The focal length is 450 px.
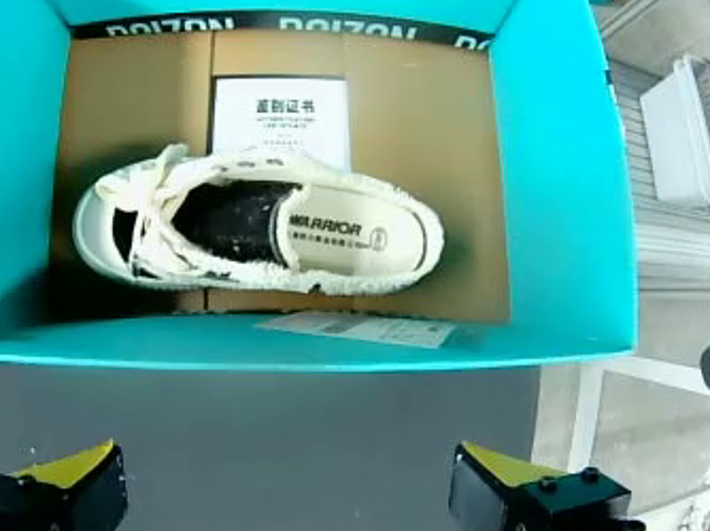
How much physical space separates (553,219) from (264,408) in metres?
0.26

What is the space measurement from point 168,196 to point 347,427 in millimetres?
224

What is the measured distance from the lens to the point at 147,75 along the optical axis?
0.33 m

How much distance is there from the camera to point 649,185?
3.887 ft

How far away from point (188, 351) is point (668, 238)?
4.893 feet

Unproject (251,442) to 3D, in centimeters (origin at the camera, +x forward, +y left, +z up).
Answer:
(33.2, 8.0, -14.2)

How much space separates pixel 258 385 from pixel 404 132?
0.778 ft

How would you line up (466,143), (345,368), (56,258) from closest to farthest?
(345,368), (56,258), (466,143)

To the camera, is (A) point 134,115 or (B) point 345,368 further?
(A) point 134,115

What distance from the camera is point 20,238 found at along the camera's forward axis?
0.26 m

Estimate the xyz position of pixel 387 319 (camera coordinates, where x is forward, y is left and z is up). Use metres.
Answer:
(0.324, -0.024, -0.039)

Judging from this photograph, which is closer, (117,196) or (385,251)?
(117,196)

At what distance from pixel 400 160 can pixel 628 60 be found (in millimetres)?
1405

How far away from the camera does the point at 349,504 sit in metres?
0.34

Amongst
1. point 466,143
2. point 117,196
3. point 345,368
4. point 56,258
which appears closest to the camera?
point 345,368

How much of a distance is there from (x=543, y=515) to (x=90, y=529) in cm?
9.8

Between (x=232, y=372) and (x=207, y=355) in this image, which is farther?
(x=232, y=372)

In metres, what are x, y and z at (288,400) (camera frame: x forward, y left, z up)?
(0.338, 0.051, -0.106)

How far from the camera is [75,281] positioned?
1.017 ft

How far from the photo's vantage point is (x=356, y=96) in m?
0.36

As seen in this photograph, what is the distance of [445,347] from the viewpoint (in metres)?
0.23

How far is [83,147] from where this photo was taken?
0.32m

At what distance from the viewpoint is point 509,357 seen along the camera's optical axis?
206 millimetres
